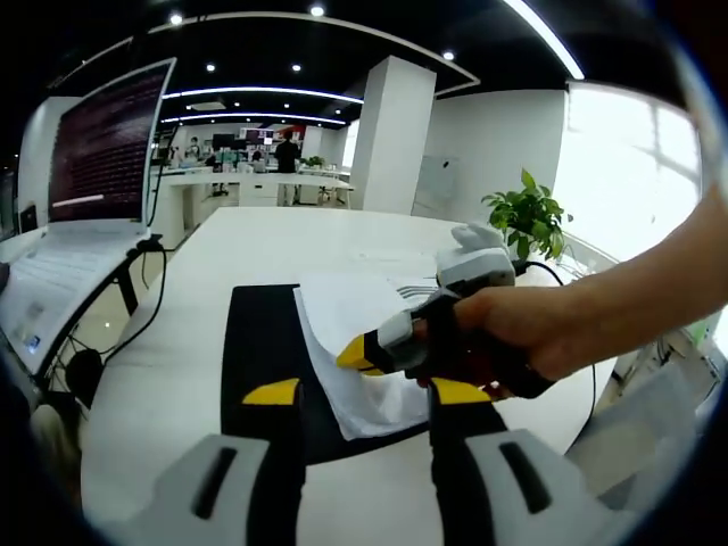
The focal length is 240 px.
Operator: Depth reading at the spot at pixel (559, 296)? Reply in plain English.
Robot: The spot at pixel (559, 296) sits 114 millimeters from the camera.
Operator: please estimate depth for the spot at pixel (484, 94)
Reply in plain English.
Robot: The camera depth at the spot at pixel (484, 94) is 2486 millimeters.
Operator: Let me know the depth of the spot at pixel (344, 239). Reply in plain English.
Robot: The spot at pixel (344, 239) sits 713 millimeters from the camera.
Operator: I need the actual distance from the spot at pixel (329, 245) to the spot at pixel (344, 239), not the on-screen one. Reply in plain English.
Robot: The straight-line distance between the spot at pixel (329, 245) and the spot at pixel (344, 239) is 73 millimeters.
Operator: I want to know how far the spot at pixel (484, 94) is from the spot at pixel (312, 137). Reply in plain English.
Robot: The distance of the spot at pixel (484, 94) from the spot at pixel (312, 137) is about 5047 millimeters.
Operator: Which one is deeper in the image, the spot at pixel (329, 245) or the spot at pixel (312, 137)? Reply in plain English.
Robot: Between the spot at pixel (312, 137) and the spot at pixel (329, 245), the greater distance from the camera belongs to the spot at pixel (312, 137).
